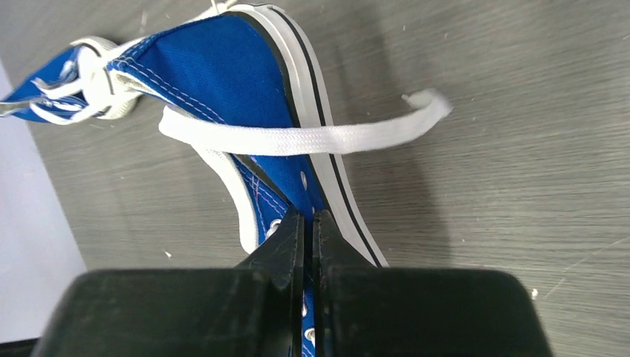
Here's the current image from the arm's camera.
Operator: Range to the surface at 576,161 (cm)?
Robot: Maybe 17.8 centimeters.
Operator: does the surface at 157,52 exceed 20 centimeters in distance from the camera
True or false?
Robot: false
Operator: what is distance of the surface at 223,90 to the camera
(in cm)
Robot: About 12.8 centimeters from the camera.
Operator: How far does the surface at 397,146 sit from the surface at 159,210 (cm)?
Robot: It comes to 33.5 centimeters.
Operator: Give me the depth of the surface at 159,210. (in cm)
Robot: That's 42.3 centimeters.
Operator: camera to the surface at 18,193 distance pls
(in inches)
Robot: The depth is 24.0 inches.
